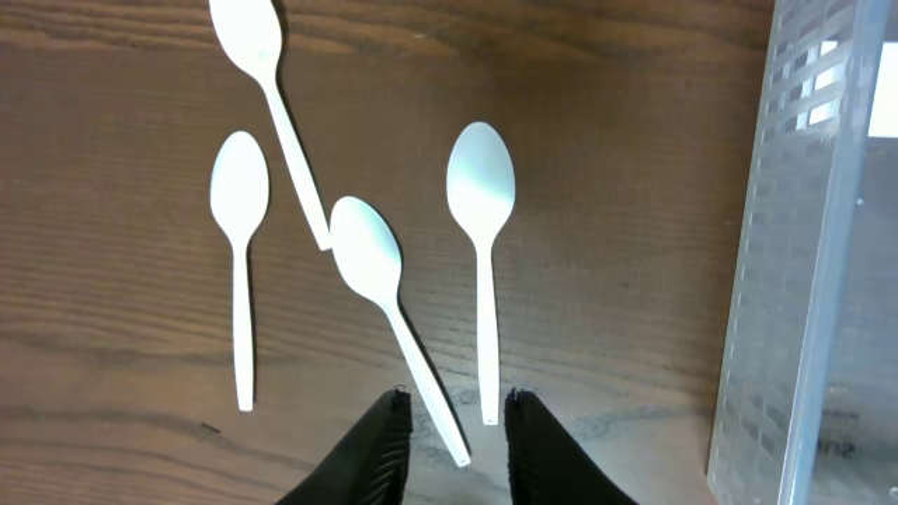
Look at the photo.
how much the gripper must go left-right, up-down and front-back for touching the white plastic spoon near (481,173)? Report lengths in inches.
Answer: 0.7 inches right / 0.1 inches up / 6.8 inches forward
sideways move needed to align with the utensil near (366,247)?
[a] 1.9 inches right
[b] 1.9 inches left
Answer: b
how far forward along the gripper's pointing direction is the utensil near (366,247) relative to the finger tips
[a] 3.2 inches
[b] 6.5 inches
[c] 1.6 inches
Answer: b
